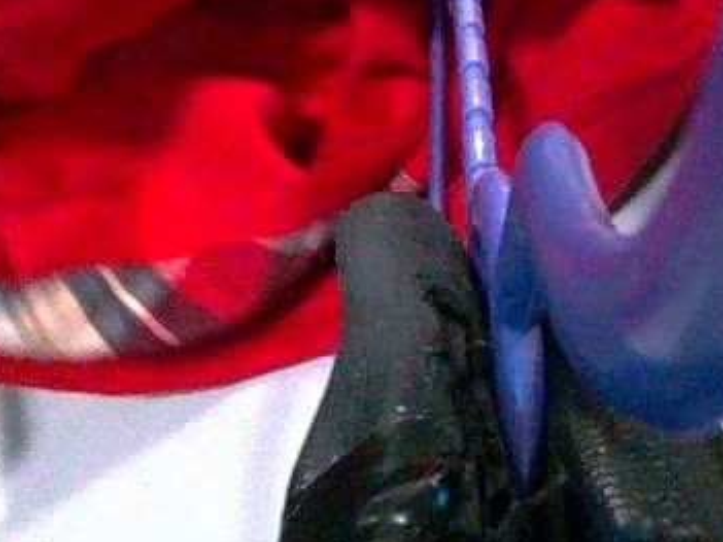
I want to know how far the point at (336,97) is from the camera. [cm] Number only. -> 22.9
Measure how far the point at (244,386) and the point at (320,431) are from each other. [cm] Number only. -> 17.8
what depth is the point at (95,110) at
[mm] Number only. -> 233
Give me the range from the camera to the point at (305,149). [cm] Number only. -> 22.8
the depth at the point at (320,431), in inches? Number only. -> 2.6
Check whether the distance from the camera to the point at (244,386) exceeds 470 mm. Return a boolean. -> False
